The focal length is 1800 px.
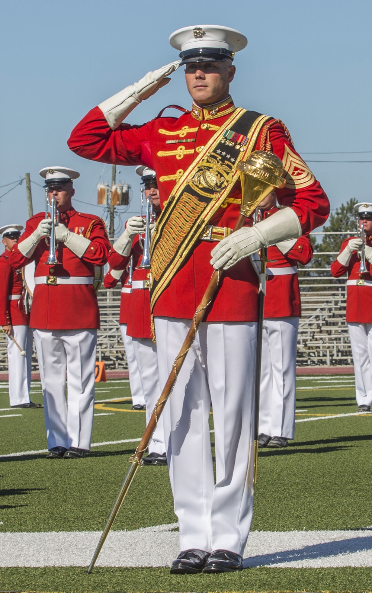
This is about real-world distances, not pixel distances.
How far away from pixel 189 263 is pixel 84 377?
23.7 feet

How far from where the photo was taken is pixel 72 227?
47.4ft

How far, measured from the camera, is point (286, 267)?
1559 cm

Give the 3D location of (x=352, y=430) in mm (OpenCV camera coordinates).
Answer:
(1568, 1266, 16966)

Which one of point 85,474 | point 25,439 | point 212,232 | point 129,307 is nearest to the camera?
point 212,232

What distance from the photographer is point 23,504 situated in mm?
10020

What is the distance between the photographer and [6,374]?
42.6 metres

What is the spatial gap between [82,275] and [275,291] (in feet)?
6.06

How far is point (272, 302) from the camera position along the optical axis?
50.6 ft

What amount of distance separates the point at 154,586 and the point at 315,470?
5.76 metres

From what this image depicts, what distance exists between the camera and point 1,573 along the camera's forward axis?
269 inches

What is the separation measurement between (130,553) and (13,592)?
4.36 feet

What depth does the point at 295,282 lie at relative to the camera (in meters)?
15.7

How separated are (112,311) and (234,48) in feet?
130

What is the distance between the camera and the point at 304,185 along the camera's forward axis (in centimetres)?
714

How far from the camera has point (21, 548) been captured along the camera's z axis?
7696mm

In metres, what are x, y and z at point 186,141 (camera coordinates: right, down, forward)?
(0.00, -0.64, 7.36)

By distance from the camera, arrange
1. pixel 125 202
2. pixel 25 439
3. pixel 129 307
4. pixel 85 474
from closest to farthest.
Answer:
1. pixel 85 474
2. pixel 25 439
3. pixel 129 307
4. pixel 125 202

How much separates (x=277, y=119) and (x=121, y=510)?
3.02 metres

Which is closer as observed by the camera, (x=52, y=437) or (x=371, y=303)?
(x=52, y=437)

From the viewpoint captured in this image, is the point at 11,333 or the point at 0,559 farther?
the point at 11,333

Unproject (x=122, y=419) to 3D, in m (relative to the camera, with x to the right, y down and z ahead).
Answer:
(-0.70, 1.36, 19.99)

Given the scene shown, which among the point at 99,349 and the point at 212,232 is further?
the point at 99,349
